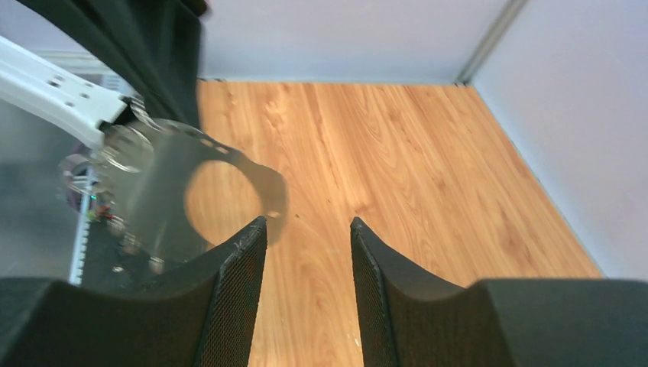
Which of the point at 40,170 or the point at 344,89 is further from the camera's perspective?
the point at 344,89

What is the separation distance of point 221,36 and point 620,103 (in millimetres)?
743

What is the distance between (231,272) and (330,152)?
53.6cm

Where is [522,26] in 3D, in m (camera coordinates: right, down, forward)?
(0.455, -0.351, 0.735)

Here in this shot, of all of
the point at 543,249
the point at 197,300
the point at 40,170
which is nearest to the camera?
the point at 197,300

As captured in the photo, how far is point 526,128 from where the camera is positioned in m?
0.74

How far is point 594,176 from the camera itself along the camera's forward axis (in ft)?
2.02

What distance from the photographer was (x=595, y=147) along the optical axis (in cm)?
61.4

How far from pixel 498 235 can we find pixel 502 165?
185 millimetres

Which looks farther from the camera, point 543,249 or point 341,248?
point 543,249

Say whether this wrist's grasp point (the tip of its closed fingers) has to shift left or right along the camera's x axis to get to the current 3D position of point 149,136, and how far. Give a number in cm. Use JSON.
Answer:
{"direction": "left", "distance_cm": 8.3}

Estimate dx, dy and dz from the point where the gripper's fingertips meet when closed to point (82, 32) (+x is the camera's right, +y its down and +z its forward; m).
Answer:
(-0.108, -0.091, 0.007)

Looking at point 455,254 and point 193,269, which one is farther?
point 455,254

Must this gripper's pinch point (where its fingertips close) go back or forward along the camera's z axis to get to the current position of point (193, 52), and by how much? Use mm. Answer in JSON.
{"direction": "forward", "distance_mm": 46}

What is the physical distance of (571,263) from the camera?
0.59 m

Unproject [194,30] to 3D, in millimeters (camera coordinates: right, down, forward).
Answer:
(-77, -92, 198)

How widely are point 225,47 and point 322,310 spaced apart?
0.54 m

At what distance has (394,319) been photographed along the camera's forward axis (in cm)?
6.0

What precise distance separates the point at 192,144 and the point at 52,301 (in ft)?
0.51

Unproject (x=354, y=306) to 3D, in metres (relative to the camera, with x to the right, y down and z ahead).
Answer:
(0.048, 0.176, 0.463)

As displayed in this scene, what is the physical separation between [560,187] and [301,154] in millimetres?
543

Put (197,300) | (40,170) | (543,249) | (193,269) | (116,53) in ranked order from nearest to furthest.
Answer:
(197,300), (193,269), (116,53), (40,170), (543,249)

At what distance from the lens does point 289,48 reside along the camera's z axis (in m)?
0.70

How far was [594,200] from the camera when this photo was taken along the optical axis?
62.1cm

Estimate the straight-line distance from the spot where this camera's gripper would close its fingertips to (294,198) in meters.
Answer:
0.40

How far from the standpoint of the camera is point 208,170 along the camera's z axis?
53.8cm

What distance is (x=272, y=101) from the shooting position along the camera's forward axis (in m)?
0.66
